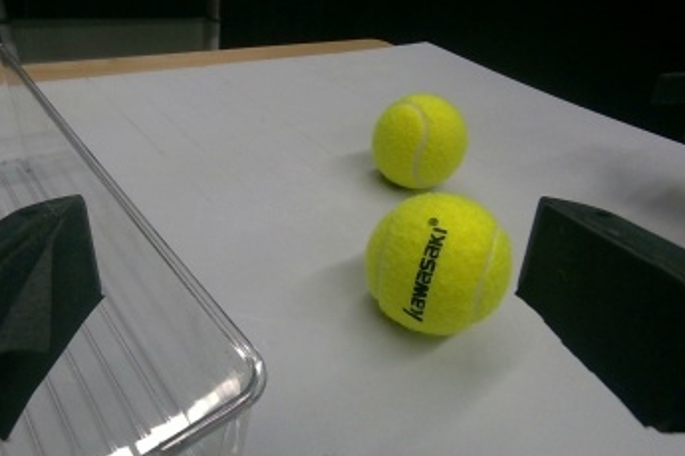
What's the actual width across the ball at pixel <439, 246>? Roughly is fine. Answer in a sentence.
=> It's about 62 millimeters across.
